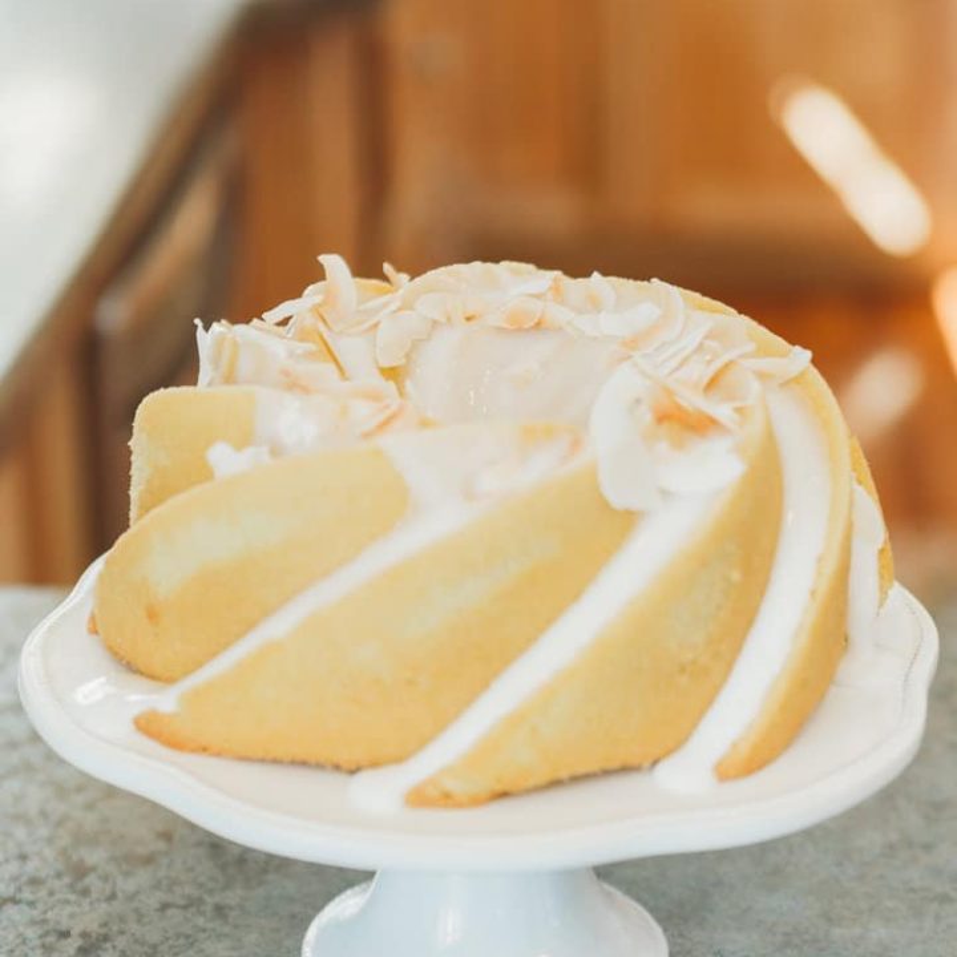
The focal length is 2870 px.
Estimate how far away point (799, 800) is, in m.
0.831
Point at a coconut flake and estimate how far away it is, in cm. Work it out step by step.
Position in the image: (338, 293)
Endpoints: (334, 254), (342, 330)
Apparent size = √((342 - 334)² + (330 - 254)²) = 76 px
Real size ≈ 2.5 cm
Distance = focal length × real size / apparent size = 2870 × 2.5 / 76 = 94.4 cm
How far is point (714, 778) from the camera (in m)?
0.847
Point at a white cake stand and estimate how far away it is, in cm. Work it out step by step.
Position in the image: (499, 842)
Endpoints: (53, 748), (877, 788)
Apparent size = √((877 - 53)² + (788 - 748)²) = 825 px
Real size ≈ 24.4 cm
Distance = focal length × real size / apparent size = 2870 × 24.4 / 825 = 84.9 cm
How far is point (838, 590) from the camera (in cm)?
88.5
